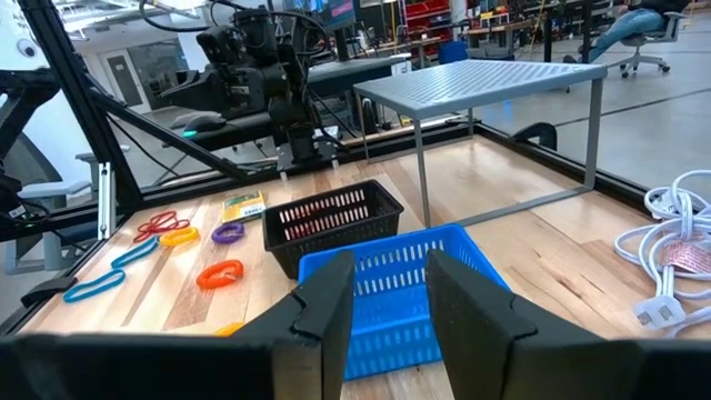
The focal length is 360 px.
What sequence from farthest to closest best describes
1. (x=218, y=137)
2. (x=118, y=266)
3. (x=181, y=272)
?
(x=218, y=137) > (x=118, y=266) > (x=181, y=272)

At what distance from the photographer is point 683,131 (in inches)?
102.18

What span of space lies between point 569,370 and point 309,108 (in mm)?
686

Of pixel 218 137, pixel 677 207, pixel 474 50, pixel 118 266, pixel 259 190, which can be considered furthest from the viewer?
pixel 474 50

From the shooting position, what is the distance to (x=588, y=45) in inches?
158.21

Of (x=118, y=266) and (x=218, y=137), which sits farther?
(x=218, y=137)

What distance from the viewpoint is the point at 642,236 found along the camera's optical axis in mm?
359

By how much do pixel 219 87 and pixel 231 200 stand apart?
0.705ft

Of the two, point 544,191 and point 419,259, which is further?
point 544,191

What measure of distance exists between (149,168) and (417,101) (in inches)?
28.30

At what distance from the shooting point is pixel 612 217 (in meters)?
0.402

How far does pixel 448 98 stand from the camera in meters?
0.395

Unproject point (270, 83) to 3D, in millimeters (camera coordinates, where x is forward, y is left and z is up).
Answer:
(588, 140, 193)

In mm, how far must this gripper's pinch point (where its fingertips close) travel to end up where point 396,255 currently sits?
239

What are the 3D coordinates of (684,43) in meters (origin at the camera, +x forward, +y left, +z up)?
(4.094, -3.763, 1.804)

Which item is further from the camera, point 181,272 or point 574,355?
point 181,272

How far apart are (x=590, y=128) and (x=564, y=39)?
495.1 centimetres

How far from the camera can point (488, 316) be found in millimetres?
66

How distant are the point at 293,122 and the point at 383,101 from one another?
10.55 inches

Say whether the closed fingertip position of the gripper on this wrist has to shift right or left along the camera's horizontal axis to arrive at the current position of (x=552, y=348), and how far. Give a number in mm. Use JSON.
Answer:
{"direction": "right", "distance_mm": 16}

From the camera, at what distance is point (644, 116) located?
300.8 cm

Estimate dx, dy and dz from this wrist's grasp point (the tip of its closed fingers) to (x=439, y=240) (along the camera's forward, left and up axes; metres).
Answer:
(0.234, -0.069, -0.018)

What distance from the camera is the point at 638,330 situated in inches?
10.50

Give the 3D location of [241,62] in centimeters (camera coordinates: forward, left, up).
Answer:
(52.9, 16.9, 20.5)

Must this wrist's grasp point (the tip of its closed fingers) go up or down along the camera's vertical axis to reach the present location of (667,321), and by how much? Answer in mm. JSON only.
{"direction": "down", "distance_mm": 63}

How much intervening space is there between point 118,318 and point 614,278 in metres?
0.510

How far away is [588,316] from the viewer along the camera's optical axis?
287mm
